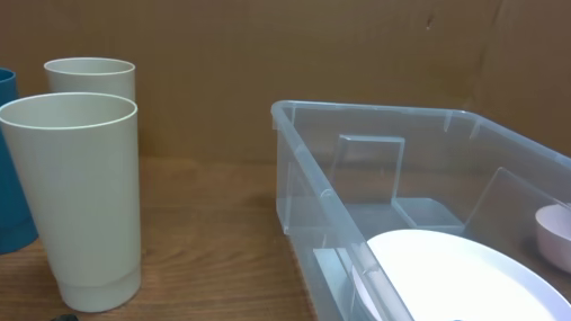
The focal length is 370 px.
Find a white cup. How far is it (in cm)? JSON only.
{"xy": [69, 130], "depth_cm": 22.3}
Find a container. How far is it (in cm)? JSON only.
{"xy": [387, 169], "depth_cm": 49.5}
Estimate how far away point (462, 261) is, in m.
0.37
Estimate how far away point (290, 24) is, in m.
0.52
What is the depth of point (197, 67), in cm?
53.8
